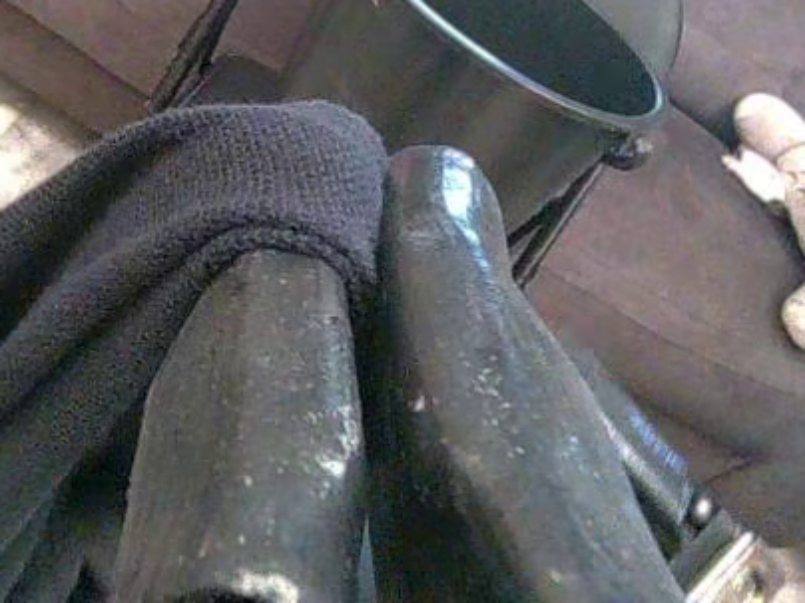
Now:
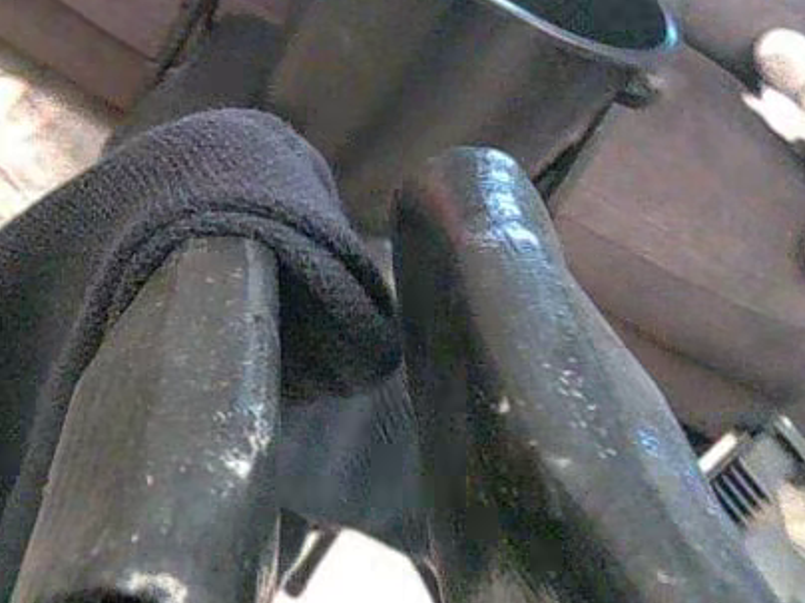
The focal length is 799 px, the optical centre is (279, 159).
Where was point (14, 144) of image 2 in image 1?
[3, 173]
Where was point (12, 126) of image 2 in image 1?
[1, 155]
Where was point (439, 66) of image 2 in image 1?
[433, 121]
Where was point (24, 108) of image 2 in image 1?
[14, 138]
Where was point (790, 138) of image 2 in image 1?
[766, 199]
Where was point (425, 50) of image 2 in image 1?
[420, 105]
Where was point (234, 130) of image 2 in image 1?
moved
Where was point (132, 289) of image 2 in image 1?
on the gripper
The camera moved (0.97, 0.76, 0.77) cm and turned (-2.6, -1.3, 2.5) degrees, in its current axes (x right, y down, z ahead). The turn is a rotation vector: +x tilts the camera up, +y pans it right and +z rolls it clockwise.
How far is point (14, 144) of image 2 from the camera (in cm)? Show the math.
Same point in image 1: (3, 173)
Lens distortion: small
Corrected for the turn = (3, 173) rotated by (2.6, 1.3, -2.5) degrees = (23, 148)
Shift in x = 23 - 14 = 9 px, too small to triangulate
Estimated depth ~ 110.2 cm
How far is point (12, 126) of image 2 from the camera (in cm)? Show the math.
Same point in image 1: (1, 155)
Lens distortion: small
Corrected for the turn = (1, 155) rotated by (2.6, 1.3, -2.5) degrees = (20, 131)
Shift in x = 20 - 12 = 8 px, too small to triangulate
Estimated depth ~ 112.3 cm
